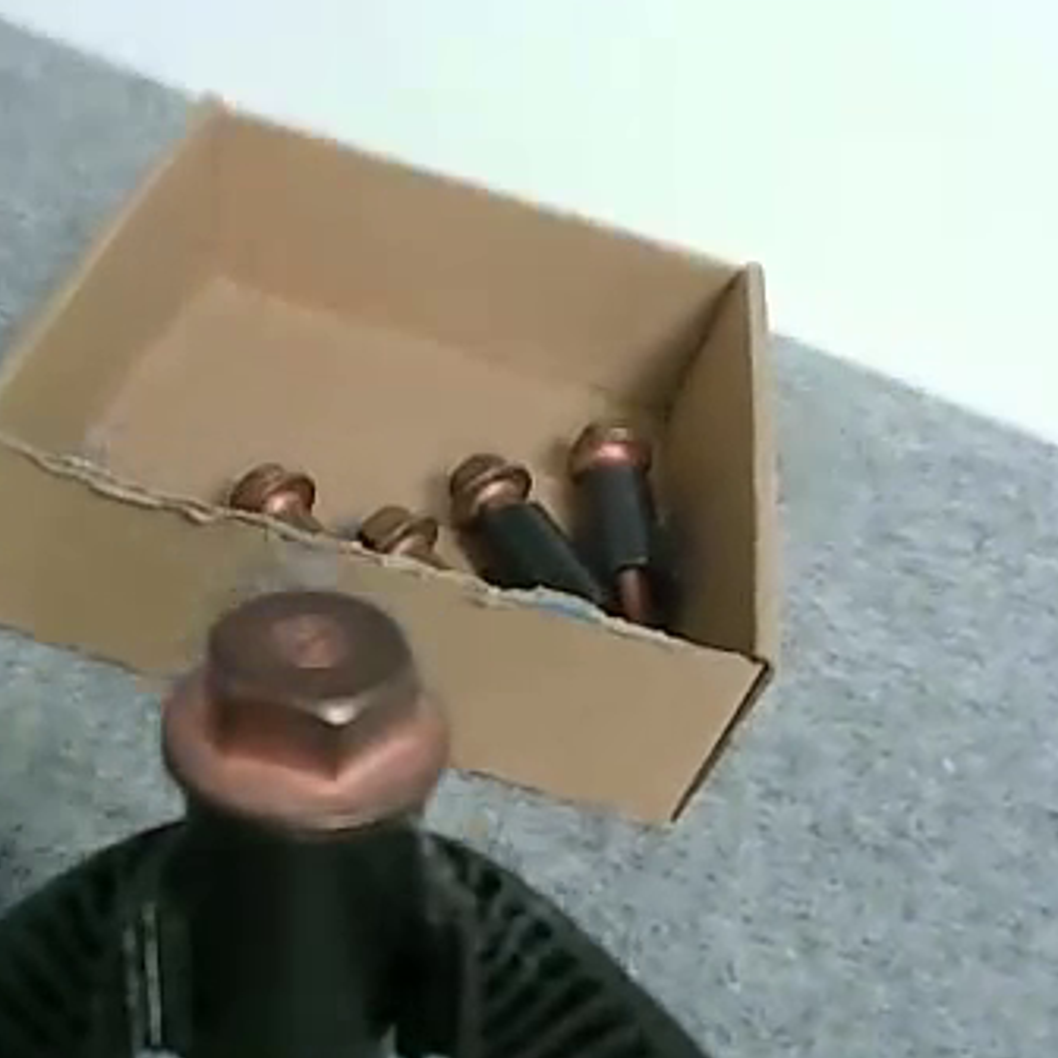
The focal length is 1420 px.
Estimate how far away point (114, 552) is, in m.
0.26
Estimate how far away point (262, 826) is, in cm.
9.9
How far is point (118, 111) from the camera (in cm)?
46.0
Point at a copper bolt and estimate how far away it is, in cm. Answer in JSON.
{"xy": [410, 527], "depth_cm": 30.9}
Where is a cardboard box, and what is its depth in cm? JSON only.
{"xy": [347, 316], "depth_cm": 39.5}
